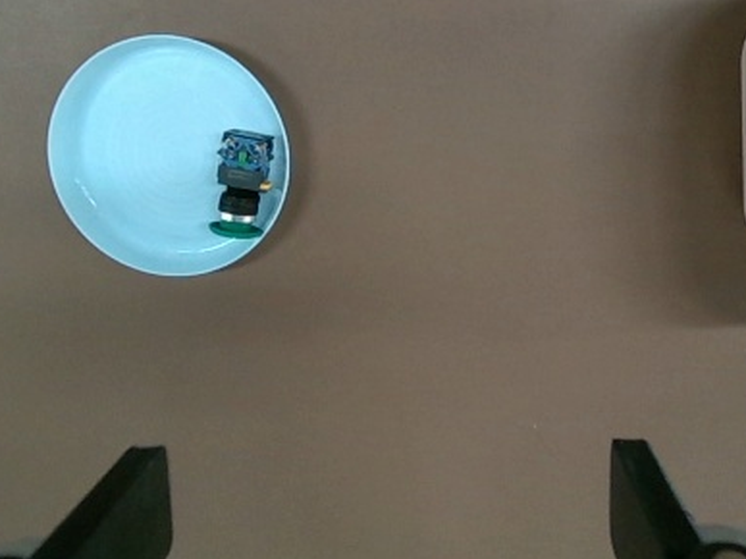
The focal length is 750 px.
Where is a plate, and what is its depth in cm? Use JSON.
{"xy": [141, 116], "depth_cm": 57.2}
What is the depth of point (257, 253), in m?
0.593
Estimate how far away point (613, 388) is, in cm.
60.5
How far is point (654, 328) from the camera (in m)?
0.595
